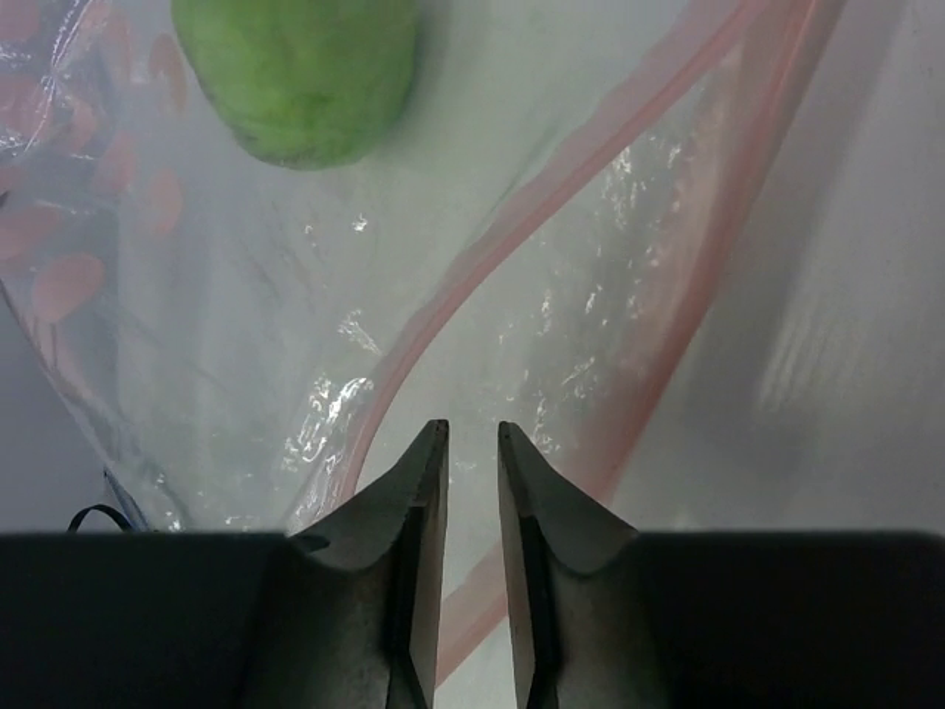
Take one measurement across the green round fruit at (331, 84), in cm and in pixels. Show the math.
Real span ≈ 6.4 cm
Edge pixels: (201, 84), (411, 84)
Span in pixels = 411 - 201 = 210 px
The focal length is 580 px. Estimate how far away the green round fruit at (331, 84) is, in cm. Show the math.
Distance from the camera = focal length * real span / span in pixels = 580 * 6.4 / 210 = 17.7 cm
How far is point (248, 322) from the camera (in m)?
0.306
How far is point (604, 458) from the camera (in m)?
0.155
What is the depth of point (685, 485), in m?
0.139
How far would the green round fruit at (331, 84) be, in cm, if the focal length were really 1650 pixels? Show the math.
Distance from the camera = focal length * real span / span in pixels = 1650 * 6.4 / 210 = 50.3 cm
